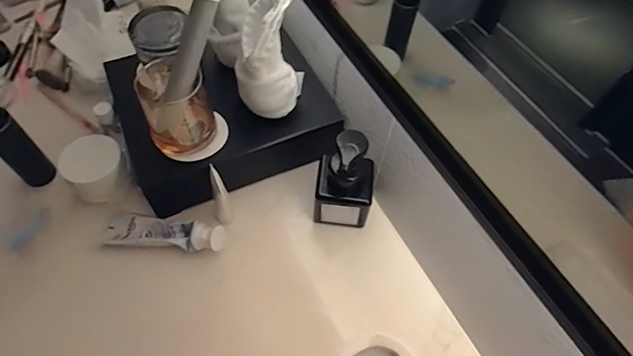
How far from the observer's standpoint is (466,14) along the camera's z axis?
2042 millimetres

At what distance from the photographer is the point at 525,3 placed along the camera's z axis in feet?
6.59

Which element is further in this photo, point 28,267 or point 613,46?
point 613,46

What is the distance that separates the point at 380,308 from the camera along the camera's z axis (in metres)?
0.50

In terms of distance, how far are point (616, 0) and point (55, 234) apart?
2.42m

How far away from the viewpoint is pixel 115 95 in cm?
55.6

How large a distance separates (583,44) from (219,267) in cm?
230.2

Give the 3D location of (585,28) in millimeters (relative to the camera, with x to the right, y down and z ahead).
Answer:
(1333, -740, 2041)

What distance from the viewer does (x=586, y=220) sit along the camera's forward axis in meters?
0.54

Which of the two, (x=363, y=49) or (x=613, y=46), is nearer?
(x=363, y=49)

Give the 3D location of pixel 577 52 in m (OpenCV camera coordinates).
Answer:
(1.339, -0.643, 2.111)

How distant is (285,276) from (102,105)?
1.024 feet

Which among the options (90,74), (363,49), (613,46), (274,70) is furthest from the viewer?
(613,46)

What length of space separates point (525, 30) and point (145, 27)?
210.0cm

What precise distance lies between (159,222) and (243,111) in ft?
0.56

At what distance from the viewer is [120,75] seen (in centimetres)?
56.4

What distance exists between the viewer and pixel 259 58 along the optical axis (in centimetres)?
43.9

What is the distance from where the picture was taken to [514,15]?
6.722 feet

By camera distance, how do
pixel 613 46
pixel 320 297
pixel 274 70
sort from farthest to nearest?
pixel 613 46 > pixel 320 297 > pixel 274 70

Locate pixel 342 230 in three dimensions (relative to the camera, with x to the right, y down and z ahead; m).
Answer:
(0.033, 0.068, 0.536)

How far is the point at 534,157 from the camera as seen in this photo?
1.923 ft

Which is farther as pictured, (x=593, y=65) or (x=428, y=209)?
(x=593, y=65)

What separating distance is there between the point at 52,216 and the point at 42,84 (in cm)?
24.1
